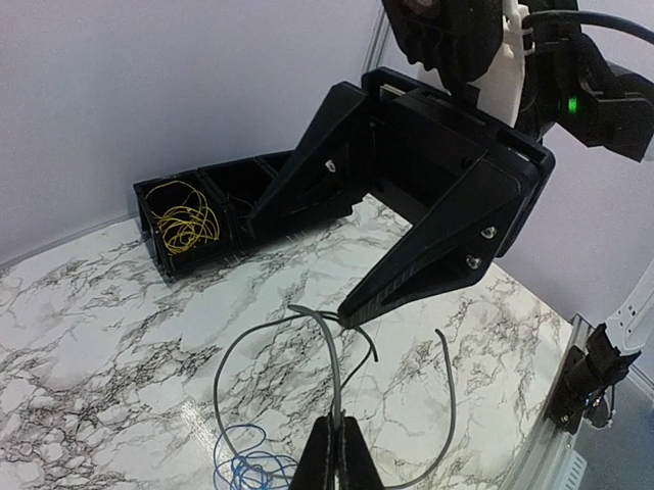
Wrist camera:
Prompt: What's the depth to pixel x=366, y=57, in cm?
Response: Around 76.1 centimeters.

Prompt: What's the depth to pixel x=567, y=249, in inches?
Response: The camera is 24.2 inches from pixel x=567, y=249.

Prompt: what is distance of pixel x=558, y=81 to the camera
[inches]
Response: 6.2 inches, roughly.

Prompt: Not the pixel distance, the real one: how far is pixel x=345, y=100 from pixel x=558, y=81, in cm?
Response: About 13.2 centimeters apart.

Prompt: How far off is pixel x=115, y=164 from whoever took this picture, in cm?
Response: 50.0 centimeters or so.

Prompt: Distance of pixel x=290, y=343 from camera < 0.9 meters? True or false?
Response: true

